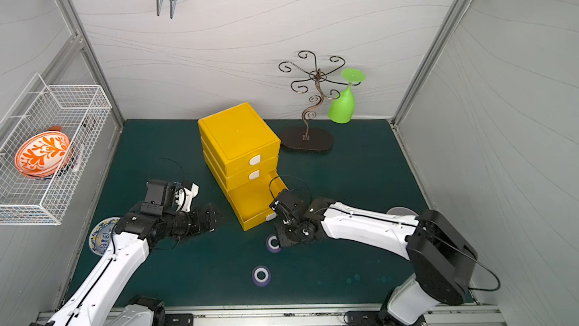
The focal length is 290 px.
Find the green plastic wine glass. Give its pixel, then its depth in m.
(341, 107), 0.962 m
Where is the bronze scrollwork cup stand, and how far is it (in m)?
(306, 138), 1.161 m
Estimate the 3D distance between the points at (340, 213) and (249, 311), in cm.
40.5
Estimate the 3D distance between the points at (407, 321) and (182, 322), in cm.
53.5
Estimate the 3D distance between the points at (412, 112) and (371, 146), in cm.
23.9
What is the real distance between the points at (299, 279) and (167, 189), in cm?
46.8
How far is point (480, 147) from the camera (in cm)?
83.3
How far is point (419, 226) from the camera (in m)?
0.49
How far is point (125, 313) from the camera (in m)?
0.61
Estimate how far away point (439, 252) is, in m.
0.46
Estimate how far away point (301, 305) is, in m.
0.80
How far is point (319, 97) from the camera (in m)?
0.99
